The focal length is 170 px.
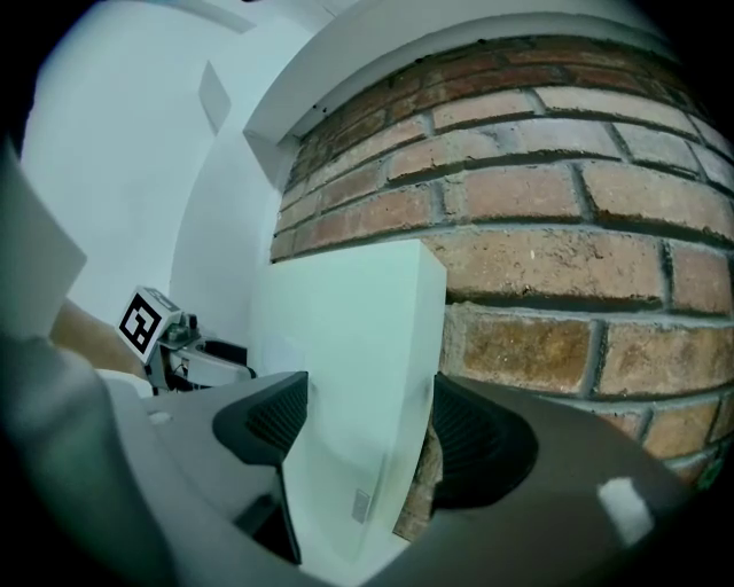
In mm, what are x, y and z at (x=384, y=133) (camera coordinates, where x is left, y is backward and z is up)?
(-19, -186, 211)

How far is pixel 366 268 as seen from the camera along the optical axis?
0.283 ft

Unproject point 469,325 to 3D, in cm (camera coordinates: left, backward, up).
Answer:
(-7.1, -11.3, -2.5)

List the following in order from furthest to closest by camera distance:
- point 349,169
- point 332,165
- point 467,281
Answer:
point 332,165
point 349,169
point 467,281

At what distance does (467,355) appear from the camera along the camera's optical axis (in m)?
0.110

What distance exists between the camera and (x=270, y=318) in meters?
0.131

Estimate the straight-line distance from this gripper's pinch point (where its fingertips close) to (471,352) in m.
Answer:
0.079

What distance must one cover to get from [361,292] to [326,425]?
82 millimetres

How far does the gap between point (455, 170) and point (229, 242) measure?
40.6cm

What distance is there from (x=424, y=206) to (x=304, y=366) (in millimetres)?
160

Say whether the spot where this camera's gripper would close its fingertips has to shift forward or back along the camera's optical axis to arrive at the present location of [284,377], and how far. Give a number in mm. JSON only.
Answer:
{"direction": "back", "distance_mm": 28}

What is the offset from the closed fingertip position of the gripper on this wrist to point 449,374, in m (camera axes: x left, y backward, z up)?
(-0.066, -0.009, -0.010)

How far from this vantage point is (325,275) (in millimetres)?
101

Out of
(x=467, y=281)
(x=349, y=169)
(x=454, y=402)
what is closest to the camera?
(x=454, y=402)

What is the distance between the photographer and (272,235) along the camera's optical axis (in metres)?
0.360

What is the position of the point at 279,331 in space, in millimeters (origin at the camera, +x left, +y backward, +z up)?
(69, -121, -32)

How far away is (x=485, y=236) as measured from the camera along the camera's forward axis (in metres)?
0.112

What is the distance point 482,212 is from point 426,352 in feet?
0.372

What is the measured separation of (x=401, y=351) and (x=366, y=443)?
53 millimetres

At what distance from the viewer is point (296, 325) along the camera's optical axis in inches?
4.30

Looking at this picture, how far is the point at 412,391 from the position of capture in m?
0.070

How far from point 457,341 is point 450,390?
56 millimetres

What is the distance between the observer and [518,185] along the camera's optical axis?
0.096m

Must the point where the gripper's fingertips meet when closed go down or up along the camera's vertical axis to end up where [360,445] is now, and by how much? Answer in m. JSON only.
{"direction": "down", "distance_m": 0.027}

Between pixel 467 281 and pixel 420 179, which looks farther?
pixel 420 179

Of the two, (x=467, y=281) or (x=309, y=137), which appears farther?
(x=309, y=137)

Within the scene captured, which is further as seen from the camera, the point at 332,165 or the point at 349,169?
the point at 332,165
